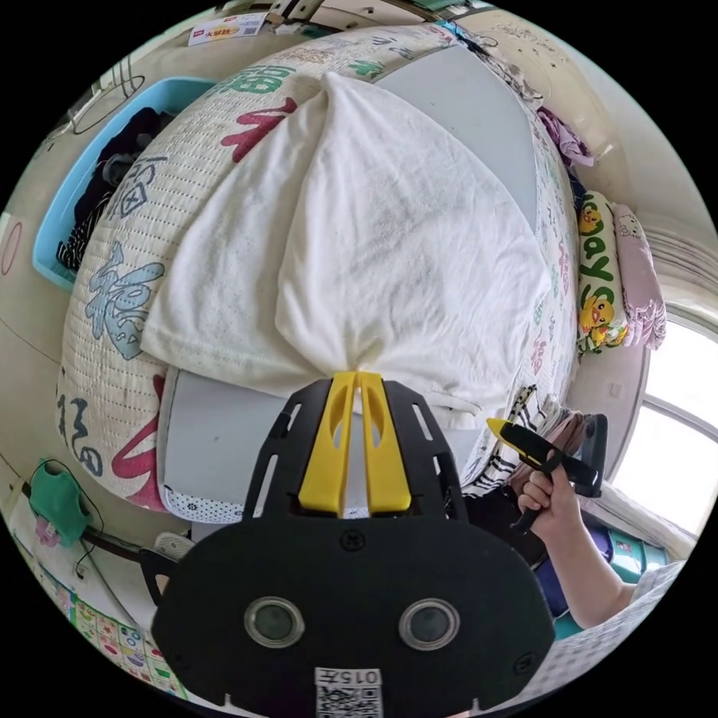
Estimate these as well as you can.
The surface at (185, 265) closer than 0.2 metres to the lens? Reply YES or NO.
YES
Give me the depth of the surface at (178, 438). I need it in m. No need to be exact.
The depth is 0.11 metres.
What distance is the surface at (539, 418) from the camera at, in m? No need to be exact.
I'd say 0.48 metres.
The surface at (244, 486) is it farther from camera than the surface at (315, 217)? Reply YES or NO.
YES
